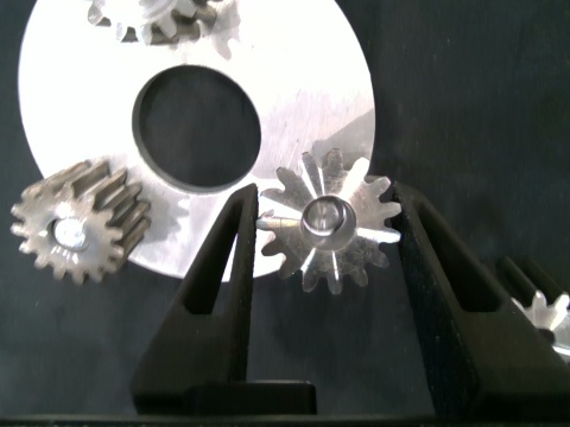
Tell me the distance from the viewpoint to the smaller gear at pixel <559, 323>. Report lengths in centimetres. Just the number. 14.8
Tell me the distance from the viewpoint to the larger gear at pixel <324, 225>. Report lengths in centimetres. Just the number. 10.7
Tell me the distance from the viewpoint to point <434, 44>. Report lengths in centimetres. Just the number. 13.7
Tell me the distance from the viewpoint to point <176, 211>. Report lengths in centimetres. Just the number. 16.2
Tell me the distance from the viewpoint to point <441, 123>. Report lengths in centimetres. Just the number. 14.8
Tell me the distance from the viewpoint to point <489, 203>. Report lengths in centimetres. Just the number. 16.0
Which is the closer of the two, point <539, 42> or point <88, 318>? point <539, 42>
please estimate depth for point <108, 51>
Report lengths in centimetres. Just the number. 13.9
